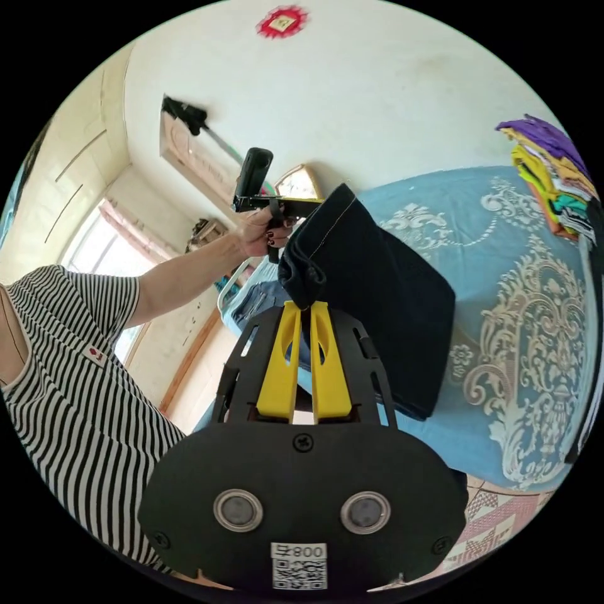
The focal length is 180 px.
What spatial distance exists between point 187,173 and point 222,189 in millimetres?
629

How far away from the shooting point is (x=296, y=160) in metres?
0.903

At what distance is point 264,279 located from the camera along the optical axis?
1.024 m

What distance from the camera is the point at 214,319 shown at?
3.177 m

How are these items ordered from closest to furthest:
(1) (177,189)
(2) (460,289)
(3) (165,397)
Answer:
(2) (460,289)
(1) (177,189)
(3) (165,397)

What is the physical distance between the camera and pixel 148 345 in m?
2.451

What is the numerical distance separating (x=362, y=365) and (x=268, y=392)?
4.2 centimetres

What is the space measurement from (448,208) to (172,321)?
379.4 centimetres

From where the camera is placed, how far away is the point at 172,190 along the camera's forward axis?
1927mm

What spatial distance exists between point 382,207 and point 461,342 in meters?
0.667

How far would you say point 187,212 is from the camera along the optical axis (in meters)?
2.426

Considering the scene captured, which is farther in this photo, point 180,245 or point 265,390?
point 180,245

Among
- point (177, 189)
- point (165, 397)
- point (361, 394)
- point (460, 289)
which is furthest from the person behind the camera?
point (165, 397)

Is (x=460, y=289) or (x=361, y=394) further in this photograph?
(x=460, y=289)

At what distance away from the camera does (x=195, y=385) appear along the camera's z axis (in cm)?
226.0

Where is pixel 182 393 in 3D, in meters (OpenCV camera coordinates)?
(-2.138, 1.505, 2.457)

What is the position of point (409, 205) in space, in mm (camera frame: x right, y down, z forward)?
(416, -402, 553)

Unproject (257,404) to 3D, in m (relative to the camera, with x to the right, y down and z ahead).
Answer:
(-0.018, 0.037, 0.061)

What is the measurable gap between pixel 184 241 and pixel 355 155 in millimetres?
3022

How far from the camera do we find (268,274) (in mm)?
1022

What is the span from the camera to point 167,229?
2317 millimetres

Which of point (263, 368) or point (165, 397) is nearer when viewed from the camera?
point (263, 368)

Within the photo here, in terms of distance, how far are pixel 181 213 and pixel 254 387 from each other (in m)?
3.620
